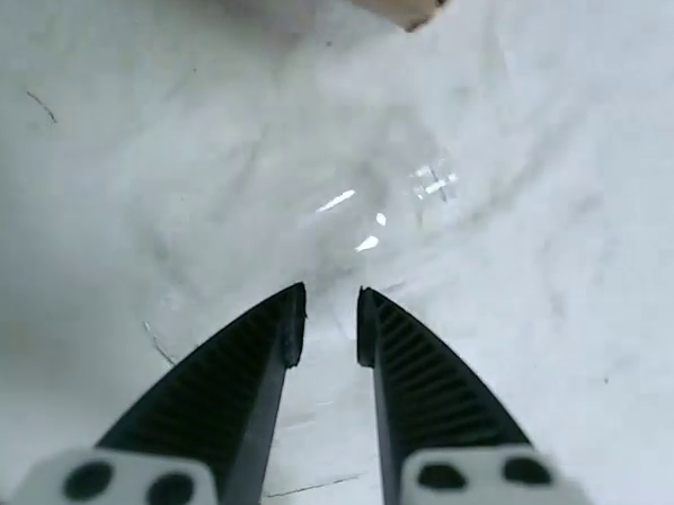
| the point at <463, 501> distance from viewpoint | 0.07 meters |
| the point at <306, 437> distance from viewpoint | 0.23 meters |
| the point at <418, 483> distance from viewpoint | 0.07 meters |
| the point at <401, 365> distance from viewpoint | 0.11 meters |
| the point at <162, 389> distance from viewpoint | 0.10 meters |
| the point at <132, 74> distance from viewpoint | 0.17 meters |
